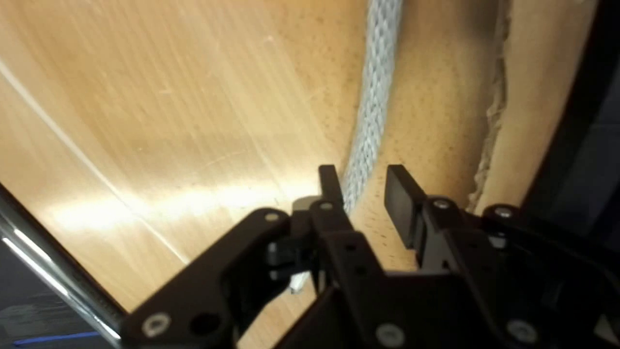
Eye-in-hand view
Order the point at (x=497, y=270) and the point at (x=343, y=70) by distance to the camera: which is closest?
The point at (x=497, y=270).
Work out how far the point at (x=445, y=199) is from the point at (x=343, y=70).
4.9 inches.
Between the point at (x=445, y=57) and the point at (x=190, y=291), which is further from where the shot was taken?
The point at (x=445, y=57).
I want to know how far the point at (x=38, y=155) is from the camera.
9.8 inches.
From the camera's point of view, is the point at (x=317, y=326) or the point at (x=445, y=199) farther away?
The point at (x=445, y=199).
